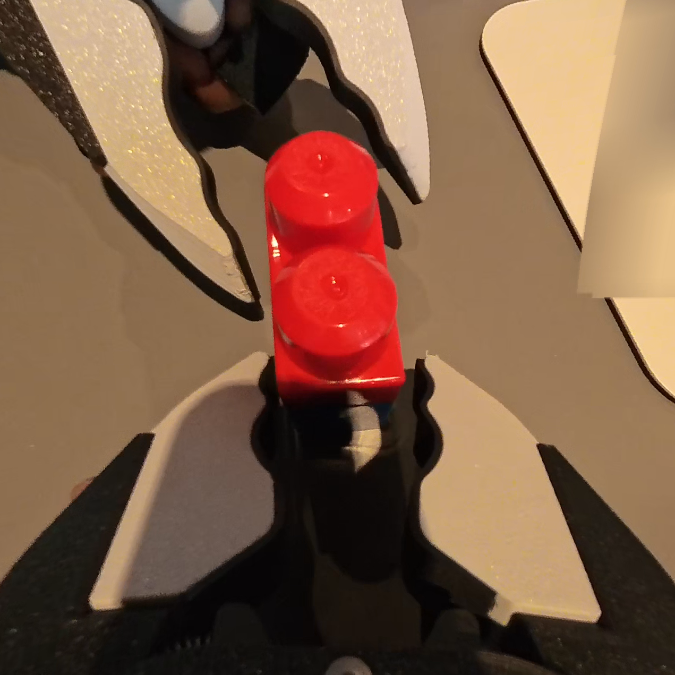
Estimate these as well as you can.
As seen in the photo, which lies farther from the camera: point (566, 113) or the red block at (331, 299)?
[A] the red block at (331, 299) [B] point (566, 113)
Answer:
B
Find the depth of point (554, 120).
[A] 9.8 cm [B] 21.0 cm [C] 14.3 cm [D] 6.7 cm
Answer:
B
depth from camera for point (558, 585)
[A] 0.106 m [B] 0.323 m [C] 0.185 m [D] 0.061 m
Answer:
D
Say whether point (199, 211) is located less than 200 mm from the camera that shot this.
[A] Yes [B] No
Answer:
A
